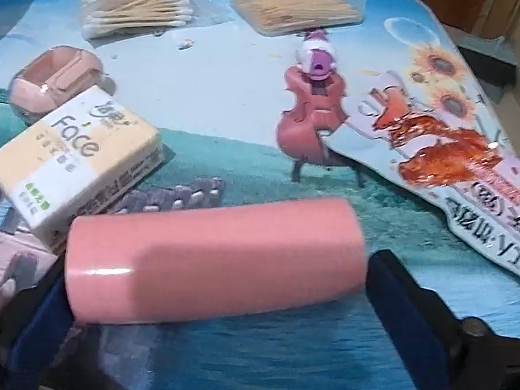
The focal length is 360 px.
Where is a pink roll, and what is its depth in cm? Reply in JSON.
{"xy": [275, 256], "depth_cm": 9.4}
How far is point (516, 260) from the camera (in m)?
0.11
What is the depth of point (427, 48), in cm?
23.3
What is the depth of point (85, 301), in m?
0.09
